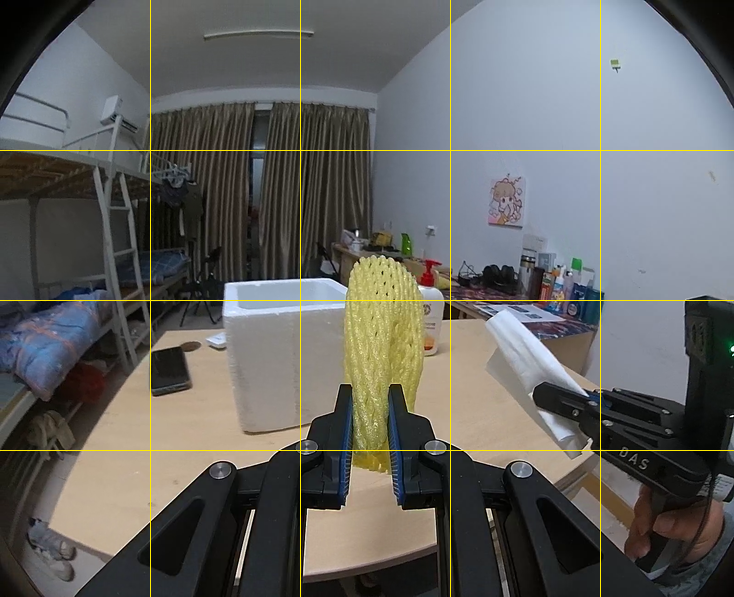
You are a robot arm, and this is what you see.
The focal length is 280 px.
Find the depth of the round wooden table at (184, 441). The depth is 28.2 cm.
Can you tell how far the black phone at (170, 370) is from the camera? The black phone at (170, 370) sits about 41.2 cm away.
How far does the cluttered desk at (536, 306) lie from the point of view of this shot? Its depth is about 111.8 cm.
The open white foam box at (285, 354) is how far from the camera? About 31.0 cm.
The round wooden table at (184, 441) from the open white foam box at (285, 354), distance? Just about 18.6 cm.
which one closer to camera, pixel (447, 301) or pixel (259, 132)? Closer: pixel (447, 301)
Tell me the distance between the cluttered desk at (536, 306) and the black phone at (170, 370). They're about 132.5 cm apart.
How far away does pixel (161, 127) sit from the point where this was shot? About 242.6 cm from the camera.
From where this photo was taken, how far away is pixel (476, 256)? 178.6 cm.
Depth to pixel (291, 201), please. 338.0 cm, roughly.
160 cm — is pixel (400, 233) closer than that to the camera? No.
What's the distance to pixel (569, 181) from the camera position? It's roughly 99.5 cm from the lens.
